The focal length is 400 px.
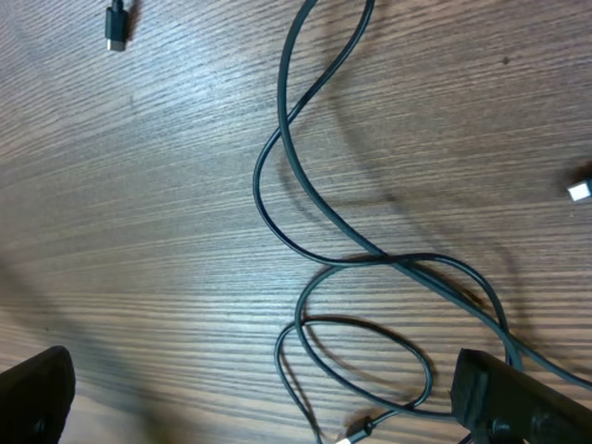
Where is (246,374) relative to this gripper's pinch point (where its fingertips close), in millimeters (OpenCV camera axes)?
(-31, 79, 201)

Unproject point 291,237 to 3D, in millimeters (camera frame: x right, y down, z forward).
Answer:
(-3, 9, 232)

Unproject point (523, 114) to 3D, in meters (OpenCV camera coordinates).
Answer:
(0.093, -0.044, 0.169)

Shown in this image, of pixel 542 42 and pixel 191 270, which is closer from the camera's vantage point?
pixel 542 42

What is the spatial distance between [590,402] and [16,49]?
0.389m

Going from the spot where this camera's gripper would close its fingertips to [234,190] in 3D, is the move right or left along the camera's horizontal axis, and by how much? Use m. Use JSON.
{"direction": "left", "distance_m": 0.029}

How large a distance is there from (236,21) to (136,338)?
259mm

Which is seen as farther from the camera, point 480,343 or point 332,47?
point 480,343

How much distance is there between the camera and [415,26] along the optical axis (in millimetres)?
168

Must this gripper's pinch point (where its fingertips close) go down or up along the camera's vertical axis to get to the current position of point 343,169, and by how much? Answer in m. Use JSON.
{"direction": "up", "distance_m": 0.061}

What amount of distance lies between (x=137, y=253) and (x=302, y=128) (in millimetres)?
159

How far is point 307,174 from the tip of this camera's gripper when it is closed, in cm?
13.2

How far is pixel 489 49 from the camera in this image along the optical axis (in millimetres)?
163

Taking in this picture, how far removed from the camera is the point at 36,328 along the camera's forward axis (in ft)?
1.244

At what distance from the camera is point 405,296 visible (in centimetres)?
22.3

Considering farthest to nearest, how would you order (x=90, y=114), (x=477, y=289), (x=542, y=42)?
1. (x=90, y=114)
2. (x=477, y=289)
3. (x=542, y=42)

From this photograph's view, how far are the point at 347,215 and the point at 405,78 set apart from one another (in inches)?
2.86

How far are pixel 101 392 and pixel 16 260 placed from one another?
0.154 m

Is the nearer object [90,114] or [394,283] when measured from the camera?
[394,283]

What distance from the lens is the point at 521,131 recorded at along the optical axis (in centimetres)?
17.2

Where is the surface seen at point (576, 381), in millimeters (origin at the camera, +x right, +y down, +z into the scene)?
(139, 79, 206)

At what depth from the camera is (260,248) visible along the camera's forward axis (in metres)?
0.243

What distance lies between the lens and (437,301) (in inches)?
8.57

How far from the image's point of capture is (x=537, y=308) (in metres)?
0.201

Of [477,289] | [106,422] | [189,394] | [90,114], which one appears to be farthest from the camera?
[106,422]

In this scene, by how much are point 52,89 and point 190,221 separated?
4.89 inches

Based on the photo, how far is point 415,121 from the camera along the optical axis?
0.184 meters
